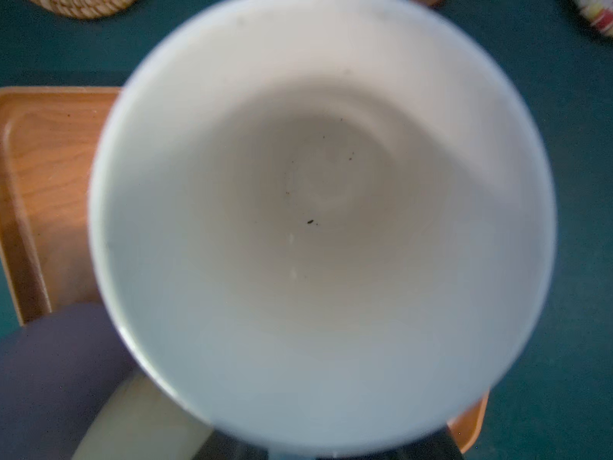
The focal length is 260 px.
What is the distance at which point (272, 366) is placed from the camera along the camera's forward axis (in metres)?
0.070

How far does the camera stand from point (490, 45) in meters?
0.121

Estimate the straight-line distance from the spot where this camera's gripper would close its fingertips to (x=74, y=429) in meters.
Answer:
0.125

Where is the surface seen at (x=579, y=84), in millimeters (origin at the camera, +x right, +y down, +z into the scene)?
(138, -69, 122)

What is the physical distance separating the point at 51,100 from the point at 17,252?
0.097m

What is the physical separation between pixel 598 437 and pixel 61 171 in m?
0.388

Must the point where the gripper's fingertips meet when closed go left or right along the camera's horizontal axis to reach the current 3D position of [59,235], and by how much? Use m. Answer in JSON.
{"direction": "left", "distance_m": 0.163}

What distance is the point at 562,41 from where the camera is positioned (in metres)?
0.117

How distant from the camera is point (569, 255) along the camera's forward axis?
14.7 cm

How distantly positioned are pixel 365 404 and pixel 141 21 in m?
0.189

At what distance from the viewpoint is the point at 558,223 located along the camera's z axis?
0.142m

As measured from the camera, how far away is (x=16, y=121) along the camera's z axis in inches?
6.07

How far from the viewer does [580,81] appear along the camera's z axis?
0.398ft

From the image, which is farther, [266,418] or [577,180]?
[577,180]

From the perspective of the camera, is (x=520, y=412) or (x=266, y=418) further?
(x=520, y=412)

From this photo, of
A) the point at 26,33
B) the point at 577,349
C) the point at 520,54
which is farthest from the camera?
the point at 577,349

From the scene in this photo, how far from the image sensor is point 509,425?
0.605 ft

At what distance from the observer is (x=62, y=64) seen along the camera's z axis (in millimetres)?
144

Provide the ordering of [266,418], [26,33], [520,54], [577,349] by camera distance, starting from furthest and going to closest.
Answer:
[577,349] → [26,33] → [520,54] → [266,418]

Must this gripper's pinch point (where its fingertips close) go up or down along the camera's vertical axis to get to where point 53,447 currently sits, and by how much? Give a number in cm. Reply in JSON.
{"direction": "down", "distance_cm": 4.6}

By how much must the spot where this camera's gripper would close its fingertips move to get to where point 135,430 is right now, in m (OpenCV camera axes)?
(-0.068, 0.028, 0.009)

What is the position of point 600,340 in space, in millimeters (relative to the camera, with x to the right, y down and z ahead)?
(182, 64, 160)

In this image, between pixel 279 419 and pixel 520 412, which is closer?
pixel 279 419

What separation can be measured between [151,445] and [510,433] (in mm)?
224

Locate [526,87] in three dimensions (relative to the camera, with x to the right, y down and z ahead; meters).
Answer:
(0.113, -0.068, 0.124)

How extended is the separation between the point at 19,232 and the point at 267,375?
209 mm

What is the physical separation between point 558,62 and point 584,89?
0.019 metres
